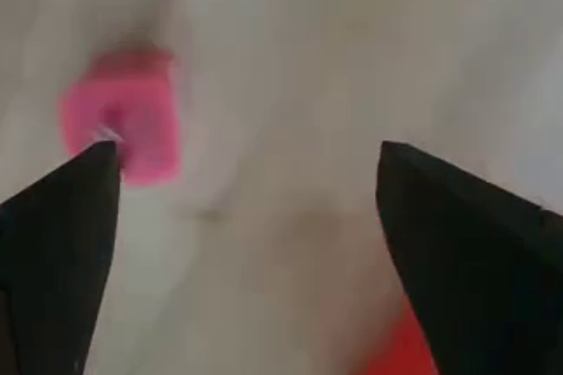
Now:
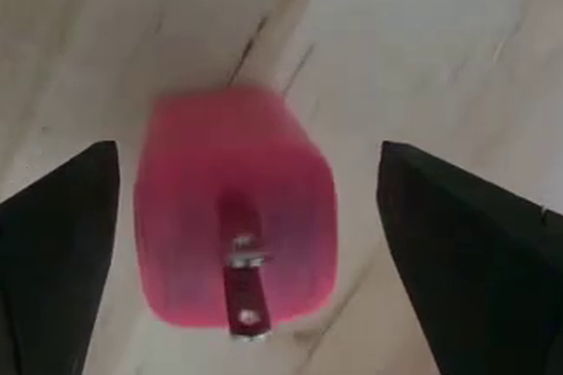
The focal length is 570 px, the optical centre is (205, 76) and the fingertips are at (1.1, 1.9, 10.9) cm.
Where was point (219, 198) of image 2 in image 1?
[103, 111]
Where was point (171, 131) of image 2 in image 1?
[89, 77]
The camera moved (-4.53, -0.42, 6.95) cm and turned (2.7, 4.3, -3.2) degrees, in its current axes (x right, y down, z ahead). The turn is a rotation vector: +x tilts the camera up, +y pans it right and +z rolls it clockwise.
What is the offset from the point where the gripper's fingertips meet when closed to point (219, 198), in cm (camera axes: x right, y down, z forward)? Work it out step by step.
In image 1: (103, 111)
Lens distortion: small
With the camera's turn undone = (103, 111) rotated by (-2.7, -4.3, 3.2) degrees = (55, 132)
Parallax in x = 55 - 219 = -164 px
Pixels from centre = 55 - 205 = -150 px
Depth = (focal length * move right - pixels from centre * move ahead) / parallax = (570 * (-4.53) - (-150) * 6.95) / (-164) = (-2582.1 - (-1042.5)) / (-164) = -1539.6 / (-164) = 9.4 cm
Right of the camera = (x - centre x) * depth / focal length = (219 - 205) * 9.4 / 570 = 0.2 cm
Down from the camera = (y - centre y) * depth / focal length = (198 - 76) * 9.4 / 570 = 2.0 cm
From the fingertips = (right, down, depth) - fingertips = (0.2, 2.0, 9.4) - (1.1, 1.9, 10.9) = (-0.9, 0.1, -1.5) cm
Between the fingers? yes
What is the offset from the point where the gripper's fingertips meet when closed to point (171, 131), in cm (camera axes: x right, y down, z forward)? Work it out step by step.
In image 1: (89, 77)
Lens distortion: small
With the camera's turn undone = (89, 77) rotated by (-2.7, -4.3, 3.2) degrees = (43, 96)
Parallax in x = 43 - 171 = -128 px
Pixels from centre = 43 - 205 = -162 px
Depth = (focal length * move right - pixels from centre * move ahead) / parallax = (570 * (-4.53) - (-162) * 6.95) / (-128) = (-2582.1 - (-1125.9)) / (-128) = -1456.2 / (-128) = 11.4 cm
Right of the camera = (x - centre x) * depth / focal length = (171 - 205) * 11.4 / 570 = -0.7 cm
Down from the camera = (y - centre y) * depth / focal length = (131 - 76) * 11.4 / 570 = 1.1 cm
From the fingertips = (right, down, depth) - fingertips = (-0.7, 1.1, 11.4) - (1.1, 1.9, 10.9) = (-1.8, -0.8, 0.5) cm
Between the fingers? maybe
